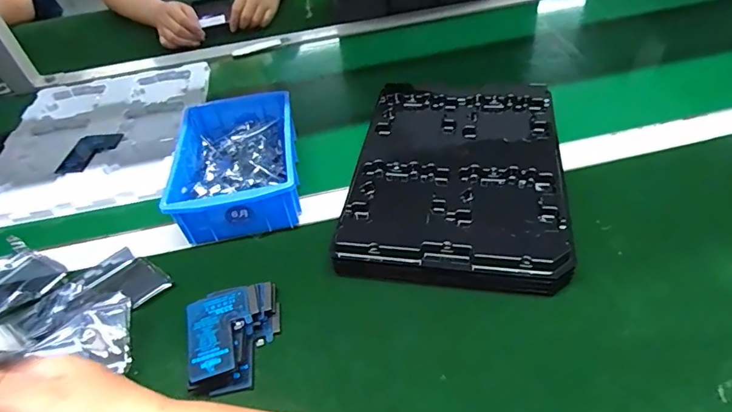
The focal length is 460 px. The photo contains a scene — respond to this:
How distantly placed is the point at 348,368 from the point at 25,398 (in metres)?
0.211

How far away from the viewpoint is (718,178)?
490 mm

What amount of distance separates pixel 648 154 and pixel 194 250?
526mm

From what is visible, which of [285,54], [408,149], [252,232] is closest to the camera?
[252,232]

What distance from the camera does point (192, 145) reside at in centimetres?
56.6

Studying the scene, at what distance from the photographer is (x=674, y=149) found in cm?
53.3

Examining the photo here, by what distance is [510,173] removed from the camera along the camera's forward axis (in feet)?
1.562

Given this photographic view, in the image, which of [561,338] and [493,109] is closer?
[561,338]

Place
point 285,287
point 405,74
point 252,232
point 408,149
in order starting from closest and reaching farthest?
point 285,287, point 252,232, point 408,149, point 405,74

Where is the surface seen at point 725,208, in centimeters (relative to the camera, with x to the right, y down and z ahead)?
(36.1, 0.3, 46.1)

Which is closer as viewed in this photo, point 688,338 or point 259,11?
point 688,338

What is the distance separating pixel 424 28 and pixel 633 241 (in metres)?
0.556

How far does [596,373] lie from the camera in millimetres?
355

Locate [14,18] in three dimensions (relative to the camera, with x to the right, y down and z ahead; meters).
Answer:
(-0.874, -0.465, 1.141)

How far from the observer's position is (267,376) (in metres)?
0.374

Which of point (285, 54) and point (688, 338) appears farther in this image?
point (285, 54)

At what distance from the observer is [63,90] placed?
30.67 inches

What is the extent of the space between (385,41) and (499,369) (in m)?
0.646

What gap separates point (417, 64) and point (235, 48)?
0.342m

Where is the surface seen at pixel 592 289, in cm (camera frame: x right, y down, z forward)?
(19.9, 7.3, 40.4)

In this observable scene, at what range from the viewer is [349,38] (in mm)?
856

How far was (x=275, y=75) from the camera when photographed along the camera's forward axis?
2.638 feet

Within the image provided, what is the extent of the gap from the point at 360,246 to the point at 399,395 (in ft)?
0.431
